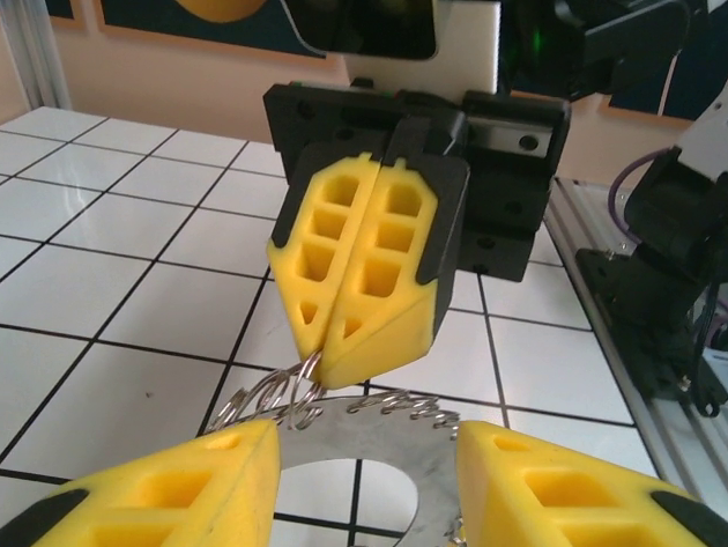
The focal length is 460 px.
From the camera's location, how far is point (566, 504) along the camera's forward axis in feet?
0.240

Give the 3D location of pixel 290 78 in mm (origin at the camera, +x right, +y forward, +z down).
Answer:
(-104, 645, -276)

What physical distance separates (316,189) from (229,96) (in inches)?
23.82

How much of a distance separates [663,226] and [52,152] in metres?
0.641

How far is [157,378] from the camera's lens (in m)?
0.308

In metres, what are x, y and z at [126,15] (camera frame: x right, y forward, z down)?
(-0.324, 0.616, -0.351)

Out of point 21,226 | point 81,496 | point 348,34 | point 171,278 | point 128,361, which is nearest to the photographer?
point 81,496

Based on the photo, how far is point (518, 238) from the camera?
0.553 ft

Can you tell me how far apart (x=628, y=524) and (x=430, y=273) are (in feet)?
0.239

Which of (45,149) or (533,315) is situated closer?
(533,315)

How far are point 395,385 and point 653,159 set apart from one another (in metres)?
0.306

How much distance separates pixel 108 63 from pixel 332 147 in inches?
26.59

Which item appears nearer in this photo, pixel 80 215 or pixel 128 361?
pixel 128 361

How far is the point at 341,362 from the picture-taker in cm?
12.0

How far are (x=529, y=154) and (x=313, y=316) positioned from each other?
9.0 centimetres

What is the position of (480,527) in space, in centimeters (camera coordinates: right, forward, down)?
(2.0, 7.8, 4.4)

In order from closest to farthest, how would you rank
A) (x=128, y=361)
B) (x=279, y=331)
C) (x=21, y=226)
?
(x=128, y=361)
(x=279, y=331)
(x=21, y=226)

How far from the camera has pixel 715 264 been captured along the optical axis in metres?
0.339

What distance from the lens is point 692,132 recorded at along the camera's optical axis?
13.52 inches

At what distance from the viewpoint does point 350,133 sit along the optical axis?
0.150 m

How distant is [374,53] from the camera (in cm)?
12.8

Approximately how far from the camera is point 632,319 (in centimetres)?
41.1

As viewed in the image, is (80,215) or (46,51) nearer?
(80,215)
